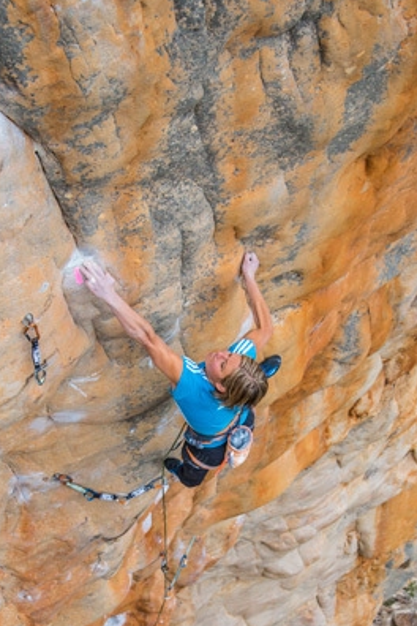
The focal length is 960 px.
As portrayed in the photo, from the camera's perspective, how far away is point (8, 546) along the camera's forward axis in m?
4.01

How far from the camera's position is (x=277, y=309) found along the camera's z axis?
4.49 metres

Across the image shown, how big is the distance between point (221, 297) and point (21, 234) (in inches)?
44.1

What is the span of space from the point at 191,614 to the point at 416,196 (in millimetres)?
3211

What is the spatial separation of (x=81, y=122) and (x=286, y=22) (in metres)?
0.81

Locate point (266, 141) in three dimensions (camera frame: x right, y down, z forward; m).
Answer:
(0.21, -0.63, 3.65)

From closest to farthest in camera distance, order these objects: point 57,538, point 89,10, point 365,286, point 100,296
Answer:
point 89,10 → point 100,296 → point 57,538 → point 365,286

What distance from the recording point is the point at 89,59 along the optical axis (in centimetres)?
293

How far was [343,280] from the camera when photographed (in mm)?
4847

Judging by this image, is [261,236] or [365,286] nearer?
[261,236]

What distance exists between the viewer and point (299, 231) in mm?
4129

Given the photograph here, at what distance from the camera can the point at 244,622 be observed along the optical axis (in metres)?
6.82

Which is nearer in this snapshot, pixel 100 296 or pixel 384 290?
pixel 100 296

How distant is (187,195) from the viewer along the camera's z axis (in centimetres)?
356

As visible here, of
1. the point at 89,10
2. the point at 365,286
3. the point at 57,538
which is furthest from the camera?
the point at 365,286

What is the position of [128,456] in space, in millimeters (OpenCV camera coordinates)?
(-357, 639, 4227)

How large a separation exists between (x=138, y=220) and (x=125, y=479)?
137 centimetres

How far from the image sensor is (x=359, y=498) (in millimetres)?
7058

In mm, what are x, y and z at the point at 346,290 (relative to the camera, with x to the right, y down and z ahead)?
(699, -111, 4914)

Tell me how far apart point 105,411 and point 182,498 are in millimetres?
1139

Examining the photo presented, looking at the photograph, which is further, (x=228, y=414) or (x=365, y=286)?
(x=365, y=286)

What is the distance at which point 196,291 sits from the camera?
3873 millimetres

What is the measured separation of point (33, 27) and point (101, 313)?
3.67ft
